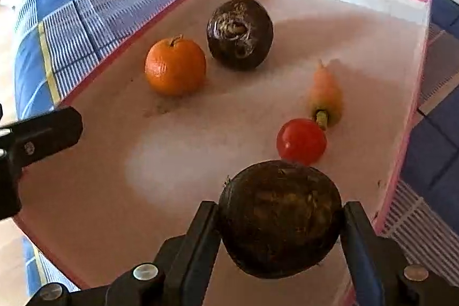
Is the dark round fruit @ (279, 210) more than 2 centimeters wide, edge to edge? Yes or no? yes
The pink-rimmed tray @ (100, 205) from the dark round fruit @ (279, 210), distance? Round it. 12 centimeters
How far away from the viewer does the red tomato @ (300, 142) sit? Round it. 17 centimeters
